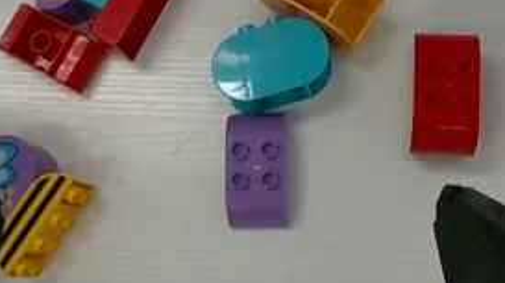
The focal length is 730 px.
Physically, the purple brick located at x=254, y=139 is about 6 centimeters in length.
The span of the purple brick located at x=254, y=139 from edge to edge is 3 centimeters.
